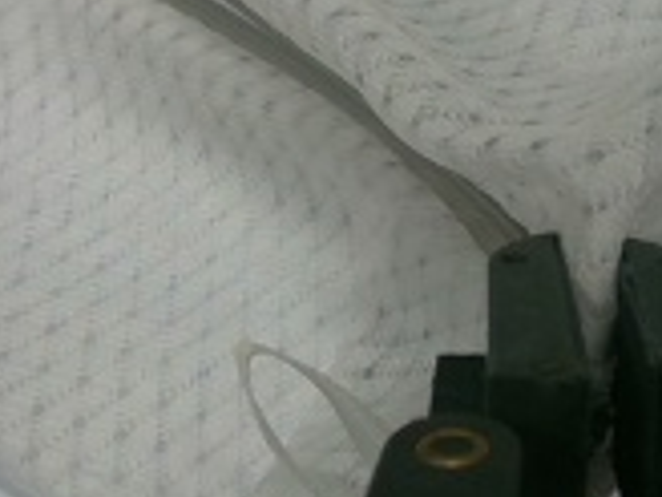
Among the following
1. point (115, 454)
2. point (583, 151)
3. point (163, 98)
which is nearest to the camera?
point (583, 151)

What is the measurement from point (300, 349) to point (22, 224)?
0.197 ft

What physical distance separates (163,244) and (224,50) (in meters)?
0.038

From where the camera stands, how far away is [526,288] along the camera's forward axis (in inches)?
3.53

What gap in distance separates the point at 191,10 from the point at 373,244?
2.31 inches

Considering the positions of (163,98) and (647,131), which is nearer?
(647,131)

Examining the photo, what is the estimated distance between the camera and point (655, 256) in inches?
3.82

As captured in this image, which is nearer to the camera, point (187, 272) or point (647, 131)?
point (647, 131)

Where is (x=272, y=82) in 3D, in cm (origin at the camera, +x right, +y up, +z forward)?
(-1.0, 3.0, 16.7)

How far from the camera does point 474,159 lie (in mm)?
127

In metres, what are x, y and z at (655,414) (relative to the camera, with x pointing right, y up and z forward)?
(0.028, -0.014, 0.072)

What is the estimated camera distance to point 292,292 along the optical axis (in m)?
0.158

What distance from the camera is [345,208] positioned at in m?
0.157

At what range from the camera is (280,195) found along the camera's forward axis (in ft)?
0.539

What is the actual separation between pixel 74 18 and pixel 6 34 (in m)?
0.014

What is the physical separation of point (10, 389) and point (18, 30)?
0.071 metres

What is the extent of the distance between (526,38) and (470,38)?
10mm

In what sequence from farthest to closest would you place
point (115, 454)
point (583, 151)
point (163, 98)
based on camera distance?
point (163, 98), point (115, 454), point (583, 151)

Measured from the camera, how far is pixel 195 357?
15.8cm

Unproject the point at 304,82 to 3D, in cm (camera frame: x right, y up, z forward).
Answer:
(-0.4, 3.0, 16.5)

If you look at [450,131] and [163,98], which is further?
[163,98]

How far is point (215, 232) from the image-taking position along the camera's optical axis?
16.8cm

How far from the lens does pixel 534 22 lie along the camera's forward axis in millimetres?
157
